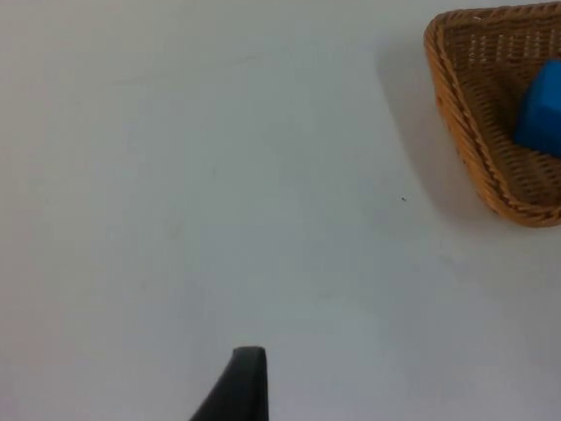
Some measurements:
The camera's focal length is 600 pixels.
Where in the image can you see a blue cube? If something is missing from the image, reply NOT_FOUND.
(556, 109)
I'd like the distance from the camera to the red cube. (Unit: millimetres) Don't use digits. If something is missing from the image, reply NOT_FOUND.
NOT_FOUND
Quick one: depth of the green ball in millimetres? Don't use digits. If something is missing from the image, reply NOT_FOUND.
NOT_FOUND
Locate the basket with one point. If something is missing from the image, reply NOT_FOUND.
(466, 121)
